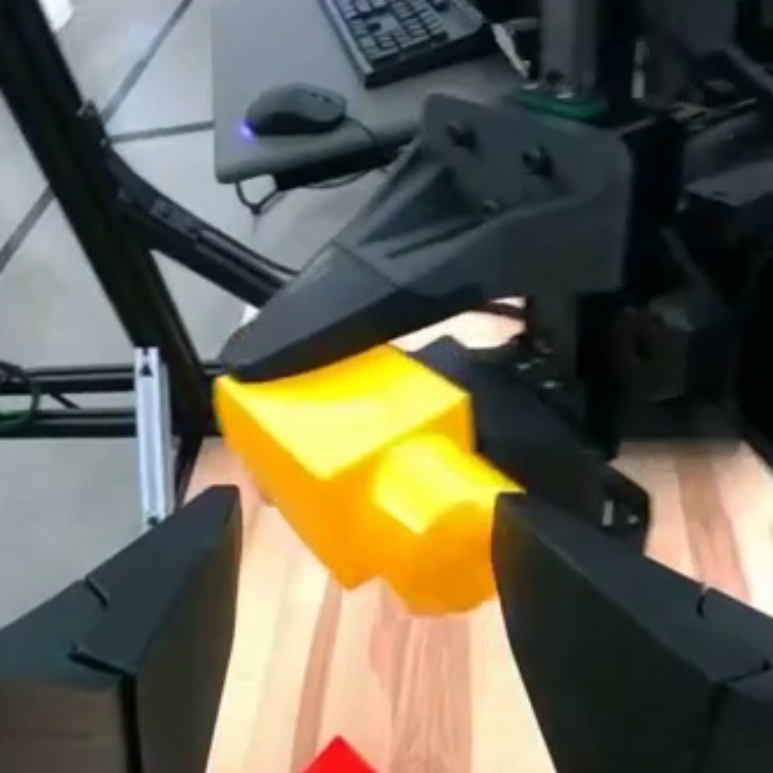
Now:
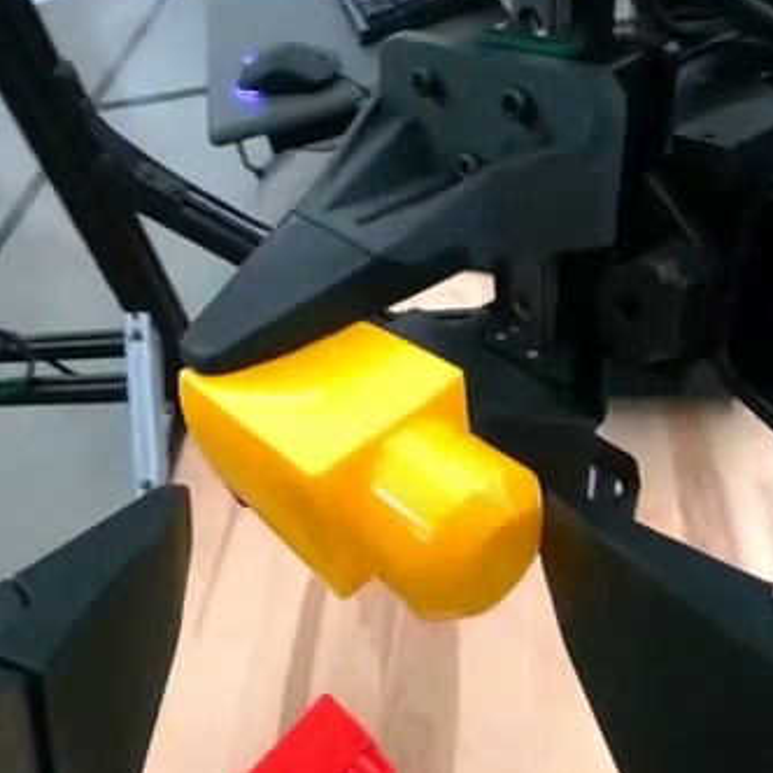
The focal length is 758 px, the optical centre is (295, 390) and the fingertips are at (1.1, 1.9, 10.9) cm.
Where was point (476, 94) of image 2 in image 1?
[503, 147]
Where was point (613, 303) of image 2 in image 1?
[629, 343]
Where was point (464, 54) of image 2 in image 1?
[494, 112]
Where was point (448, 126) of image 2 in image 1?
[476, 174]
